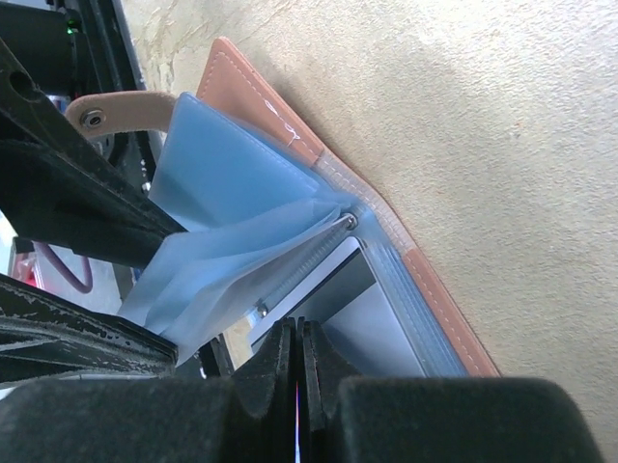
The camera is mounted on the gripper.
Between point (214,123) and point (524,124), the one more in the foreground is point (524,124).
The camera's distance to point (547,311) comes out to 10.4 centimeters.
Point (106,157) appears at a camera distance of 31.3 centimeters.
The depth of point (20,89) minus the depth of point (566,161) comes out to 2.2 centimeters.
The range from the camera to point (189,274) is 13.3 centimeters.
A straight line from point (547,311) to point (106,157) would be 30.7 centimeters long.
